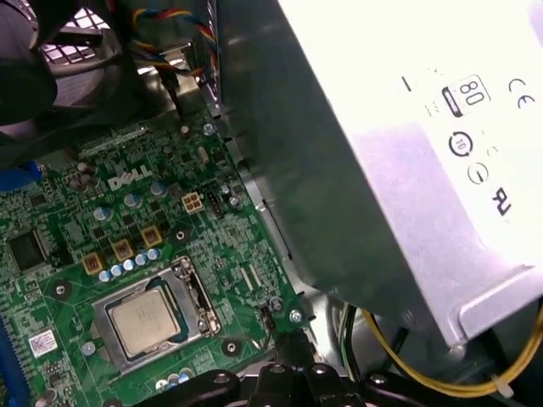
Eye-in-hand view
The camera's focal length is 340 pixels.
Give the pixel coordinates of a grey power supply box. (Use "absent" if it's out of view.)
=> (408, 152)
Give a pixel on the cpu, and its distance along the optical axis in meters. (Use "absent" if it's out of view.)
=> (145, 315), 0.19 m
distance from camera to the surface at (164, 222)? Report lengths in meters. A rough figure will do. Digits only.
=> 0.21
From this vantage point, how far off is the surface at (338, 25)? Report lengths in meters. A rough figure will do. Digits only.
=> 0.08
